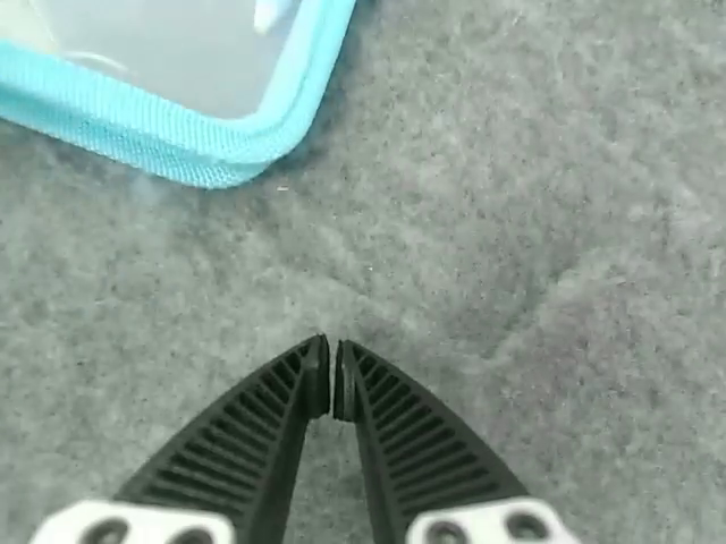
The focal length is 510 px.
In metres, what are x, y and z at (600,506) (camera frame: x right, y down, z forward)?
(0.068, 0.070, 0.153)

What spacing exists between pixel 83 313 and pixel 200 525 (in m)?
0.088

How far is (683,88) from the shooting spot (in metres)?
0.190

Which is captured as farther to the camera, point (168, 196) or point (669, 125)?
point (669, 125)

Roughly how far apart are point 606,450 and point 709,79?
14.4 centimetres

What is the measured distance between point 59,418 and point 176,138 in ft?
0.247

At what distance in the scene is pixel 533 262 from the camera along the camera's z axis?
0.163m

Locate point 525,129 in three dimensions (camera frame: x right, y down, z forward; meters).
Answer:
(0.051, -0.048, 0.172)

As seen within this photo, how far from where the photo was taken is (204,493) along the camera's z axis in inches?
3.06

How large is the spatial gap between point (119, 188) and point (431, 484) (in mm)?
113

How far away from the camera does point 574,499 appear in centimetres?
15.2

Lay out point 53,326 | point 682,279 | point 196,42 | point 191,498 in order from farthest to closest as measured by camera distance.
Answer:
1. point 682,279
2. point 196,42
3. point 53,326
4. point 191,498

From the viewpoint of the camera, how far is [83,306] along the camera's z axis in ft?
0.437

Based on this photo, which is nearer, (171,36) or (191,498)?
(191,498)

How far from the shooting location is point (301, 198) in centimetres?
15.1

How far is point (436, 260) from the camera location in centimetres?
15.6

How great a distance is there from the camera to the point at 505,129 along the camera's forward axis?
17.1cm

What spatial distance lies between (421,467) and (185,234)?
3.63 inches

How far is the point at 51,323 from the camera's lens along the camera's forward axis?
0.131 m

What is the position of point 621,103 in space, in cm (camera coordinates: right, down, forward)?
(8.8, -6.0, 18.3)

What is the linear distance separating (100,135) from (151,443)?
0.080 metres

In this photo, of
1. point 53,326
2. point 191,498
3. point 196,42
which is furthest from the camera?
point 196,42

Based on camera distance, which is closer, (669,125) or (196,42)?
(196,42)
